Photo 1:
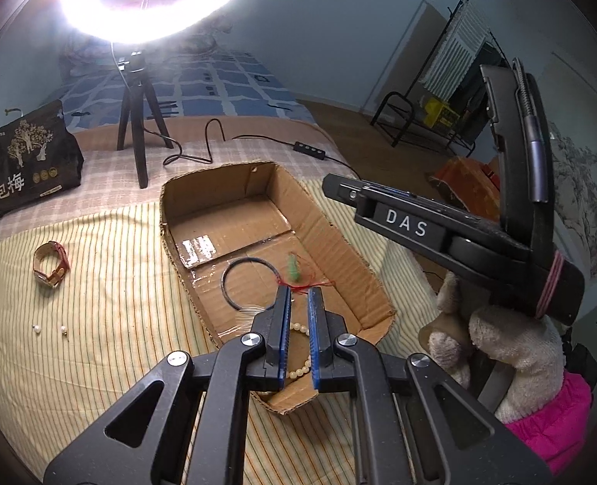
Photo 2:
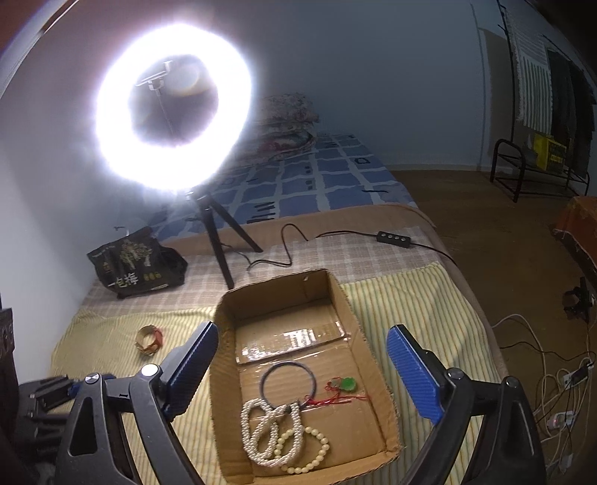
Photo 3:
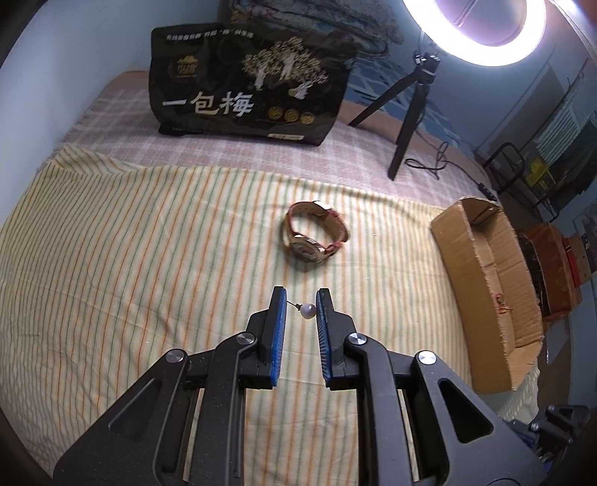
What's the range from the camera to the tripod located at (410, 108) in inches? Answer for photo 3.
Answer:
10.5
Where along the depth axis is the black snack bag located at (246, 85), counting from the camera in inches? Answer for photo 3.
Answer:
8.6
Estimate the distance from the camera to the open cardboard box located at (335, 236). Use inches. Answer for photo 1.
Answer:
11.1
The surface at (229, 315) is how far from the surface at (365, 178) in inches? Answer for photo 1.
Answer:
45.7
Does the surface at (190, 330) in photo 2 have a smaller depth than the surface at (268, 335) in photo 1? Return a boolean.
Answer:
False
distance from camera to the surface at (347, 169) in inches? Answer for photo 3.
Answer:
11.6
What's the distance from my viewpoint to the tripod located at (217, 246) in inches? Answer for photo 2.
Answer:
16.0
